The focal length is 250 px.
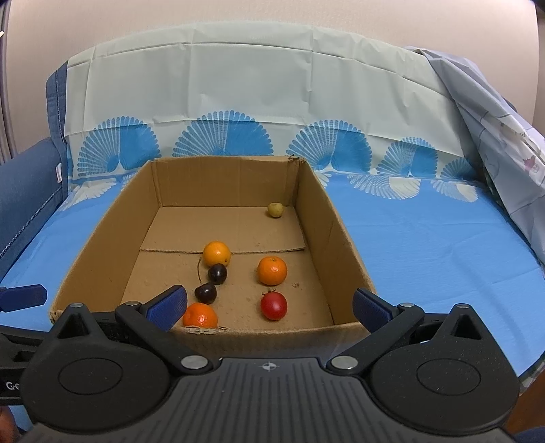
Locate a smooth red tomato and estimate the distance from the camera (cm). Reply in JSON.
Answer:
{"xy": [274, 305], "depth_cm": 27.5}

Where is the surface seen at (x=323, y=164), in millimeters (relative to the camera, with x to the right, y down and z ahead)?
(152, -184, 701)

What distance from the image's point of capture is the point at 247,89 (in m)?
0.59

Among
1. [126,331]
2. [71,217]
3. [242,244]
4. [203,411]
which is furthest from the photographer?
[71,217]

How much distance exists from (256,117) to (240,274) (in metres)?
0.45

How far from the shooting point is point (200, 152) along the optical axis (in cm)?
63.6

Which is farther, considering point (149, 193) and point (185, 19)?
point (185, 19)

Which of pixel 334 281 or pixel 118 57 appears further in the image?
pixel 118 57

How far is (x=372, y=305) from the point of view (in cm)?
10.5

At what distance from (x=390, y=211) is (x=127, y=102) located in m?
0.73

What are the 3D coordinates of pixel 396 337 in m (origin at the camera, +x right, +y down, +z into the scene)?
(0.039, 0.033, 0.066)

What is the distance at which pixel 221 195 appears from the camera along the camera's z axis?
0.47 m

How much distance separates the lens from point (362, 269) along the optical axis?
0.21 m

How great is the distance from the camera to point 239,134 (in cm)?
63.4

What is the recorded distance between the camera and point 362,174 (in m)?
0.70

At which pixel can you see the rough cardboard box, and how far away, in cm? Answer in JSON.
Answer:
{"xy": [340, 238], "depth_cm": 26.6}

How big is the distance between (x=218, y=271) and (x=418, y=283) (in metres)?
0.32

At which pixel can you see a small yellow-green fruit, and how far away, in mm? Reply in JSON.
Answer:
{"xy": [275, 210], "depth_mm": 451}

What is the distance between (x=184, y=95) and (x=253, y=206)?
0.36 meters

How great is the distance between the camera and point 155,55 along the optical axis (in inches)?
20.07
